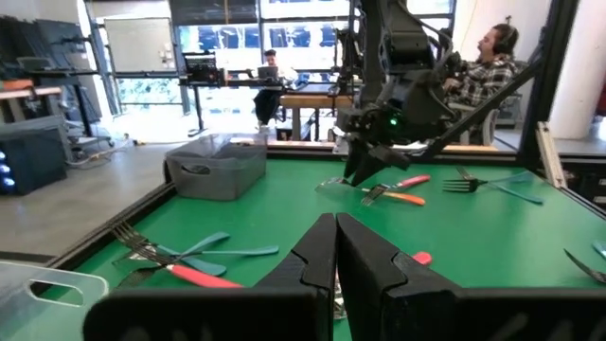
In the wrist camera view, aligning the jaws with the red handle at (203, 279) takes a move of 12.5 cm left and 17.1 cm down.
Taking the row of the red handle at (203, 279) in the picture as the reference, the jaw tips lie above it.
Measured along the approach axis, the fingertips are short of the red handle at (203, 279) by 18.1 cm.
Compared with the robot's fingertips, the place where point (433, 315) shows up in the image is lower.
